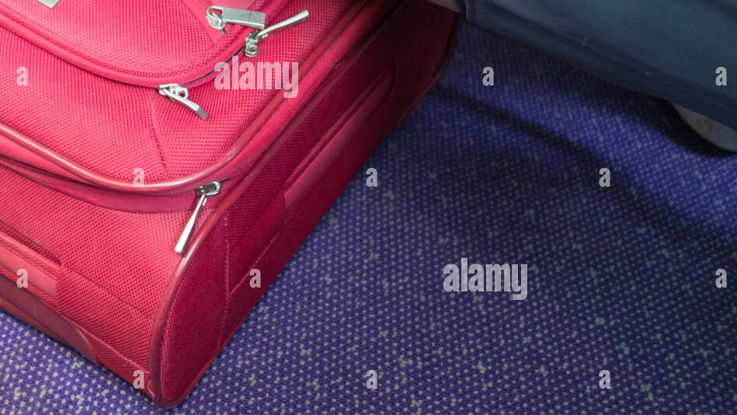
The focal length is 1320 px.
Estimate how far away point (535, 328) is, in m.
1.031
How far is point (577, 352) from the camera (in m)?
1.018
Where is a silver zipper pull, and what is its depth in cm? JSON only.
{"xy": [192, 217], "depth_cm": 88.5}
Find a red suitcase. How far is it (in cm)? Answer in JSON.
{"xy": [112, 109], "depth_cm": 88.4}
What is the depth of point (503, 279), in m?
1.064
